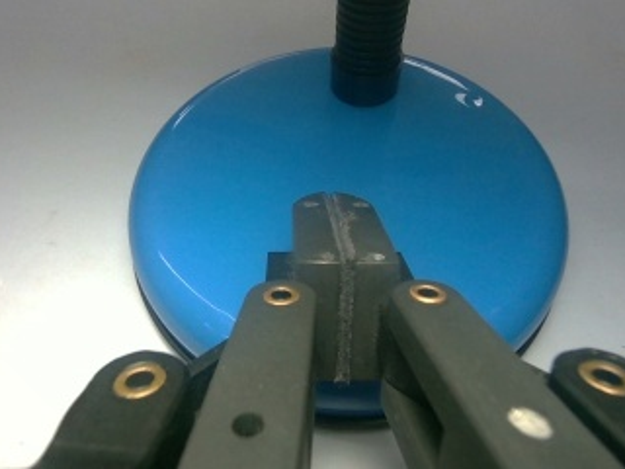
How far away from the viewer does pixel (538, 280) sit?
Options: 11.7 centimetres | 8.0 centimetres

11.7 centimetres

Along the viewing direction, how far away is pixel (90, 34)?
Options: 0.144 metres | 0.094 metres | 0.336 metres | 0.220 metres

0.220 metres

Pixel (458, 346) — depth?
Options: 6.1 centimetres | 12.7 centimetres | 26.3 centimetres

6.1 centimetres

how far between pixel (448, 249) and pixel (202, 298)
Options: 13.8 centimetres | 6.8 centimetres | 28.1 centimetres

6.8 centimetres

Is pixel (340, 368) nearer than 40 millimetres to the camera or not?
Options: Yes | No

No

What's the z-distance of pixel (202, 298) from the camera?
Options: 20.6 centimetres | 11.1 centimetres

11.1 centimetres

